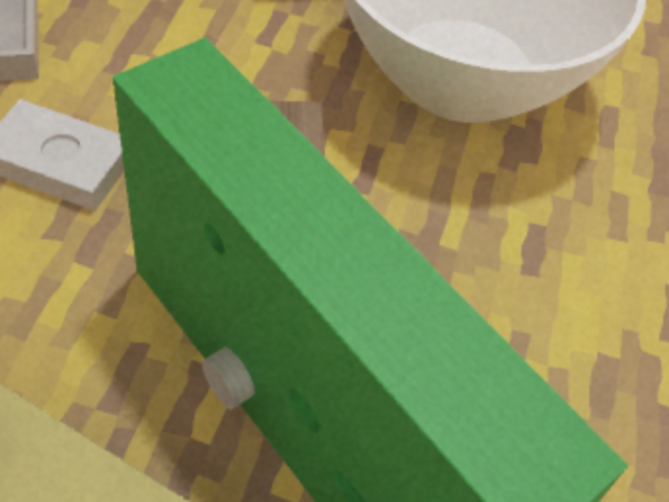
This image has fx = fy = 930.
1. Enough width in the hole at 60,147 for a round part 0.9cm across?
yes
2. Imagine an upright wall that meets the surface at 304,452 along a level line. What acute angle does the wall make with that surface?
roughly 0°
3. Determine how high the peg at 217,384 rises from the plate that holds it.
roughly 1.0cm
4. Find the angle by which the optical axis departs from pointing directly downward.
roughly 36°
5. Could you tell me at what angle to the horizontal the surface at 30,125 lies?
roughly 0°
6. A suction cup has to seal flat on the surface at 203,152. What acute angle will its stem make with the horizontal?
roughly 90°
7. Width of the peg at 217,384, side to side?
roughly 2.2cm
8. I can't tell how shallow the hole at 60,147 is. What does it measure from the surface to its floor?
roughly 0.3cm
